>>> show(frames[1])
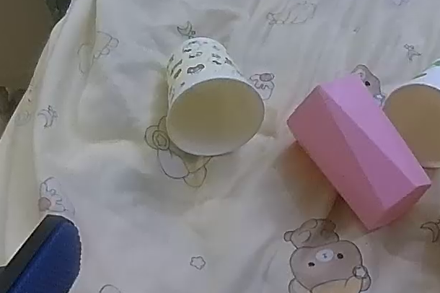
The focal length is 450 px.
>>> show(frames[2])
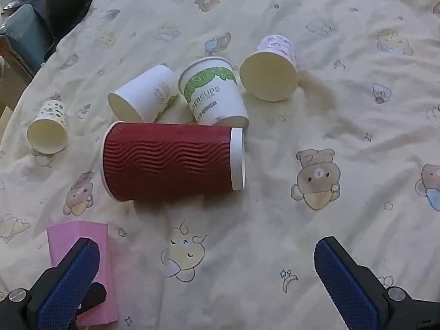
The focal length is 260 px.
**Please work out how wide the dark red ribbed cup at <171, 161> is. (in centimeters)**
It's about 7.5 cm across.

